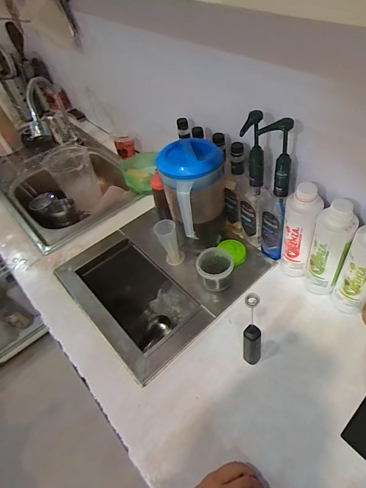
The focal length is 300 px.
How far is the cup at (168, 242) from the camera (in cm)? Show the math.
Opposite edges: (160, 220), (180, 264)
Actual size ≈ 12.6 cm
Apparent size = √((180 − 160)² + (264 − 220)²) = 48 px
Depth = focal length × actual size ÷ apparent size = 300 × 12.6 ÷ 48 = 78.8 cm
